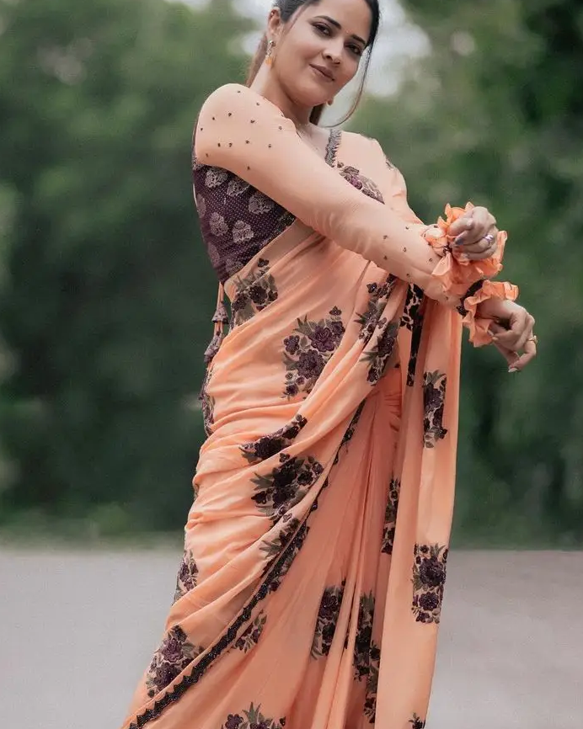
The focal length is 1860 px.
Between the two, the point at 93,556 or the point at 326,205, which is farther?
the point at 93,556

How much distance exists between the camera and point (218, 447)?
3.44m

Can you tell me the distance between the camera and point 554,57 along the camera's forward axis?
55.4ft

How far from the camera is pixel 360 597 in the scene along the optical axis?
11.2 feet

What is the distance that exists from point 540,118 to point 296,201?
14239 mm

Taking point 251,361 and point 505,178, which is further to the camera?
point 505,178

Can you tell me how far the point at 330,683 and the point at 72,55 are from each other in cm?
3403

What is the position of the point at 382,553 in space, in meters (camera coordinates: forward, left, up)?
(3.46, -0.17, -0.35)

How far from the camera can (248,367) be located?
11.3 ft

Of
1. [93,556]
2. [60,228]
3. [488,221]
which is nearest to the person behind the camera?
[488,221]

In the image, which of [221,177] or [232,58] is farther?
[232,58]

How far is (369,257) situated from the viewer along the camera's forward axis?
3.31 m

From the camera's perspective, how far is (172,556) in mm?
17159

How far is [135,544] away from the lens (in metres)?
22.4

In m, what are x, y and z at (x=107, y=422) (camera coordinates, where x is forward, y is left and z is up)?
(34.06, 3.37, -1.06)

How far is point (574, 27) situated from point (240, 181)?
13.9 metres

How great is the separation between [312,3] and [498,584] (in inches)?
392

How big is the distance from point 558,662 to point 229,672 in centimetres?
629

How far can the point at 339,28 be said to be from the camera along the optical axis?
3.47m

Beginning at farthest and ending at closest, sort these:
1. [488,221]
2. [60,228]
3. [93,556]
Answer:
[60,228] > [93,556] > [488,221]

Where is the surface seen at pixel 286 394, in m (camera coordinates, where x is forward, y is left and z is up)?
(3.42, 0.01, -0.05)

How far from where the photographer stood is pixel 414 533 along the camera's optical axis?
338 centimetres

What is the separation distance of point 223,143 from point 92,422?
1214 inches
